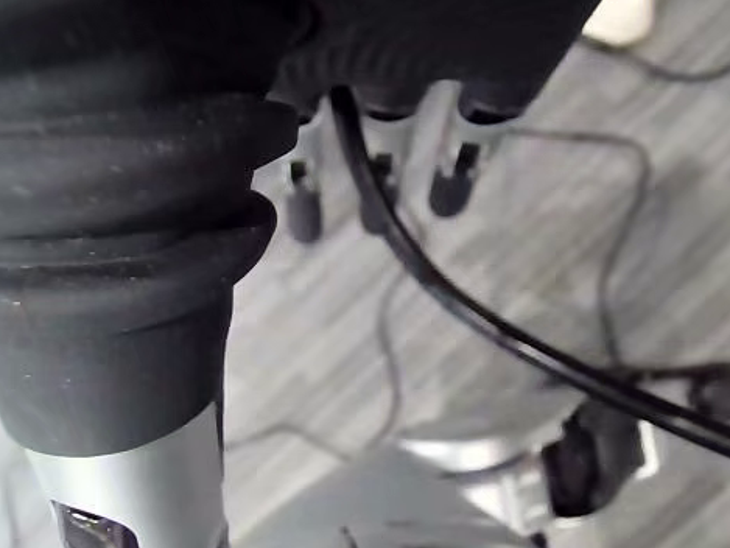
Q: i need the depth for the point at column 291, row 95
A: 91 mm.
Q: Checking: how far is the point at column 539, row 158 from my camera right now?
A: 603 mm.
Q: Could you estimate how far the point at column 389, row 38 is from the camera?
A: 72 mm.
Q: Estimate the true distance between the point at column 389, row 38 and the point at column 291, row 95.
A: 26 mm.
